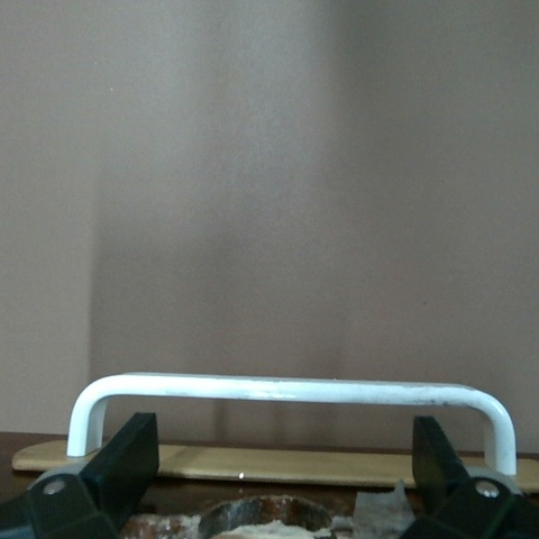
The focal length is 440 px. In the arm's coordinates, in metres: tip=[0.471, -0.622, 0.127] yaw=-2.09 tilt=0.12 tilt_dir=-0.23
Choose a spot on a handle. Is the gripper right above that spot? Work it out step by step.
Handle: at (286, 390)
Spot straight below the gripper: (304, 371)
Offset right in the picture ≈ 0.000 m
Offset up in the picture ≈ 0.017 m, ignoring height (the point only appears below the landing spot because of the viewpoint)
Picture right, in the arm's axes = (cos(yaw), sin(yaw)) = (cos(-2.09), sin(-2.09)) = (-0.496, -0.868)
Picture up, in the arm's axes = (-sin(yaw), cos(yaw)) = (0.868, -0.496)
Move = offset right × picture right + offset up × picture up = 0.000 × (-0.496, -0.868) + 0.017 × (0.868, -0.496) = (0.015, -0.008) m
Goal = tip + move = (0.471, -0.622) + (0.015, -0.008) = (0.486, -0.630) m
Distance to move = √(0.015² + (-0.008)²) = 0.017 m
Lined up (within 0.02 m)? 0.017 < 0.02, so yes
